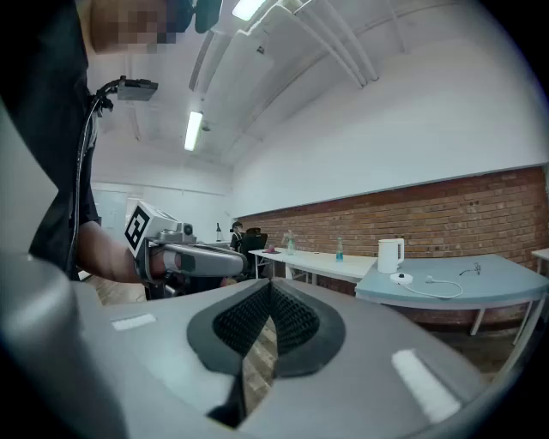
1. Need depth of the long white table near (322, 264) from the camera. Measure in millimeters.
1047 mm
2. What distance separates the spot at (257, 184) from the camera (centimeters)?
256.4 cm
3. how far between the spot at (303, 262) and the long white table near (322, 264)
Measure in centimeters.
18.2 cm
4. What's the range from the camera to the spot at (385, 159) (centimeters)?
91.5 cm
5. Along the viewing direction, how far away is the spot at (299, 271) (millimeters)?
1439 mm
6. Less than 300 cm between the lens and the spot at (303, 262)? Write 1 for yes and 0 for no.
1
